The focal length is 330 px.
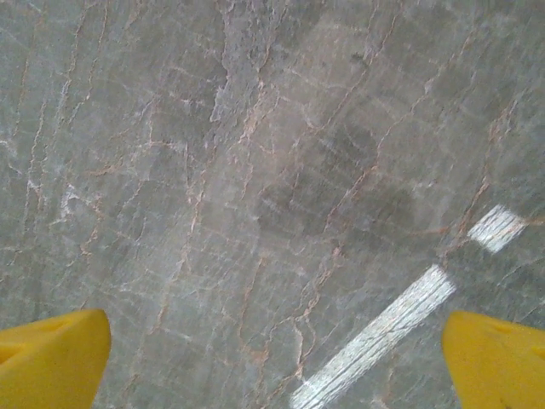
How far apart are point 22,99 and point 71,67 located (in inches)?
1.71

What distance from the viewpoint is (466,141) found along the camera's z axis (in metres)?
0.17

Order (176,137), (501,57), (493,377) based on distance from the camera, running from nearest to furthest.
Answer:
(493,377), (501,57), (176,137)

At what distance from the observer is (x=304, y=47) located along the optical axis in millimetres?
180

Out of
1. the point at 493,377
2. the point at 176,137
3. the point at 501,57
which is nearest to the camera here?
the point at 493,377

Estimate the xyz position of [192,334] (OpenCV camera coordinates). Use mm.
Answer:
(-55, 88, 221)

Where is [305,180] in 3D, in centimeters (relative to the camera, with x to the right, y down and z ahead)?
(1.7, -1.2, 19.1)

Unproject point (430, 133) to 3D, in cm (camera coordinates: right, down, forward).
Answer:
(8.1, -3.6, 17.4)

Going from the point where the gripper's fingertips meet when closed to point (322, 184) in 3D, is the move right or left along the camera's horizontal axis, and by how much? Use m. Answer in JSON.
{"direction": "right", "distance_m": 0.026}

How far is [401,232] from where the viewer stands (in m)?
0.18

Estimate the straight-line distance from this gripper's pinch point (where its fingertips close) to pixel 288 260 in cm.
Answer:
10.7

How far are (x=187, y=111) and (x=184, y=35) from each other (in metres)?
0.04

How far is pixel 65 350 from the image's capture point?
75 mm

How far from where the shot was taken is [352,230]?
0.622ft

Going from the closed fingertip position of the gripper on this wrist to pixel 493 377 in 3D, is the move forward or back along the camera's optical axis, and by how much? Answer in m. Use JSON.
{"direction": "back", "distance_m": 0.020}

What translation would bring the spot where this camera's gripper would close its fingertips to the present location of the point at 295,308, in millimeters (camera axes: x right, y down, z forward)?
(11, 30, 110)

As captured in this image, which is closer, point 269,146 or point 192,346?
point 269,146

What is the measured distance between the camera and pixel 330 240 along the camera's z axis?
0.19 metres

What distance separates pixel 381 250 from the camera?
0.617 feet

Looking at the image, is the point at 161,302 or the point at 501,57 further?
the point at 161,302

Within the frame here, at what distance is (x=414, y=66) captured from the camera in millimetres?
171

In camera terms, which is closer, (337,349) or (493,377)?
(493,377)

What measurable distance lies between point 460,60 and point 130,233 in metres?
0.22

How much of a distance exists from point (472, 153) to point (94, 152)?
224mm

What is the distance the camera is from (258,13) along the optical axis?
0.18 m

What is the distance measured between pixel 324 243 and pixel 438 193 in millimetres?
68

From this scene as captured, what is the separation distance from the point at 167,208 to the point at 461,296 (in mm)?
180
